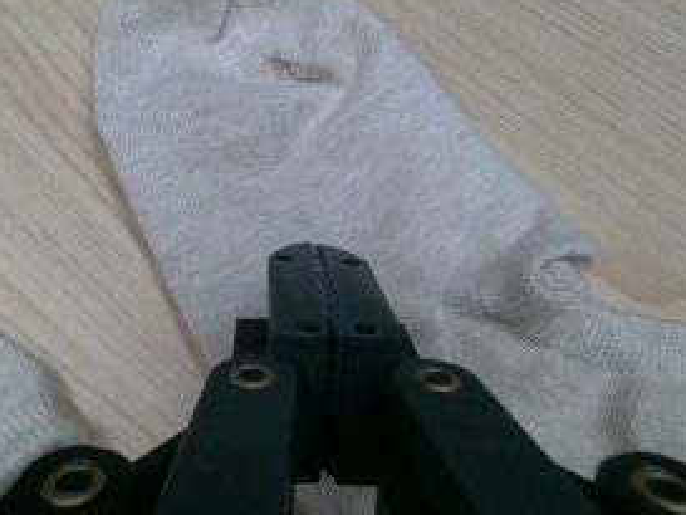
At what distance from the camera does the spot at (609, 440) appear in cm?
9.9 centimetres
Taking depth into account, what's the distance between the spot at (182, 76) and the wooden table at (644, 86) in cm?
12.5 centimetres
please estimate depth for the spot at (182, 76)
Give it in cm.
13.3 centimetres
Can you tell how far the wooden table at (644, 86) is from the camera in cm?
16.2 centimetres
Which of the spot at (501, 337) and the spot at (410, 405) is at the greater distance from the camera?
the spot at (501, 337)
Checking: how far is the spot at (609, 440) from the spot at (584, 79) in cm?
10.3 centimetres
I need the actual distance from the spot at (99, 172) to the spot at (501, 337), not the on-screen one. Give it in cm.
9.4 centimetres
